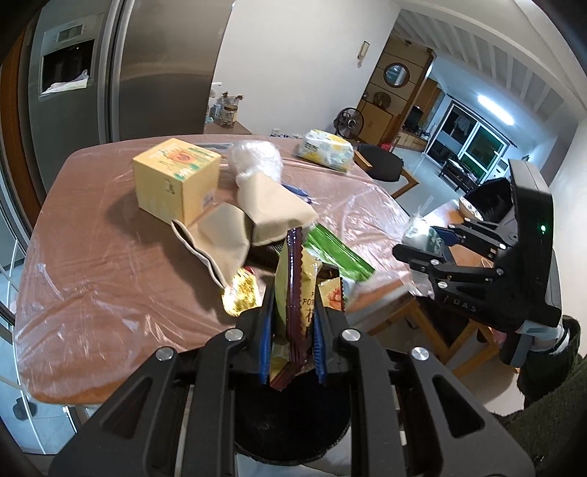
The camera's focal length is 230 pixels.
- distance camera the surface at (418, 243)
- Approximately 7.1 inches.
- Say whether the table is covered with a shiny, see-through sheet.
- Yes, it is.
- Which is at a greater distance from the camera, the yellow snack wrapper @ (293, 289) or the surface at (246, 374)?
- The yellow snack wrapper @ (293, 289) is deeper.
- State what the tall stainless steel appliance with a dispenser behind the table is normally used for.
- Keeping food cold
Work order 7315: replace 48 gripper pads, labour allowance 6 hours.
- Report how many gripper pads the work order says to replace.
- 48 gripper pads
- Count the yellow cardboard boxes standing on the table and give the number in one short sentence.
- There is one yellow box.
